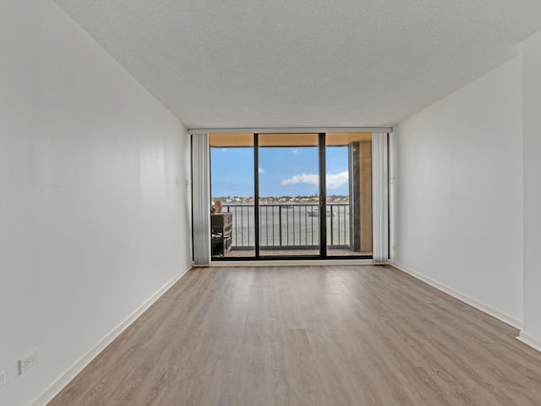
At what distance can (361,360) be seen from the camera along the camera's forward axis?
246 cm

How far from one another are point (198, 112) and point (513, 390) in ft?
14.6

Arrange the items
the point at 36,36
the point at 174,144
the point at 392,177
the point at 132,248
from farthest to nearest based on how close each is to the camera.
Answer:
1. the point at 392,177
2. the point at 174,144
3. the point at 132,248
4. the point at 36,36

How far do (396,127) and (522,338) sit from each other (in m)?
3.92

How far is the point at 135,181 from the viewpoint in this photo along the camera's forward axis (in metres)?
3.43

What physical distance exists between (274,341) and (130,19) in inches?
107

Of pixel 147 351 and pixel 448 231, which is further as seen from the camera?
pixel 448 231

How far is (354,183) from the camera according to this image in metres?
6.34

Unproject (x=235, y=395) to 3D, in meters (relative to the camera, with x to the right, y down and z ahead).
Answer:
(-0.22, 1.18, 2.02)

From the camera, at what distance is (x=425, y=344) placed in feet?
8.96

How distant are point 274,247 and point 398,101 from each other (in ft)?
11.3

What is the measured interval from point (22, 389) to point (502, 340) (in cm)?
345

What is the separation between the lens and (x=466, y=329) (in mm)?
3047

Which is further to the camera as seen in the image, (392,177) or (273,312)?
(392,177)

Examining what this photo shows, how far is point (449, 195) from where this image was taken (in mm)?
4181

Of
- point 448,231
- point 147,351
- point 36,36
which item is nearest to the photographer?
point 36,36

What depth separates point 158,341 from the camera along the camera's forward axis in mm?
2814

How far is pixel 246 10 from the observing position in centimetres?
220

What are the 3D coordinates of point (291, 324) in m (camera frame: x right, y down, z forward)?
(0.20, 1.17, 3.18)

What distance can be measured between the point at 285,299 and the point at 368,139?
3705 millimetres

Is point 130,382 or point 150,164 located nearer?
point 130,382

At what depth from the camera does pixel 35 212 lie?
75.2 inches

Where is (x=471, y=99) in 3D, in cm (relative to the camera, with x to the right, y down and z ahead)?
(223, -114, 369)
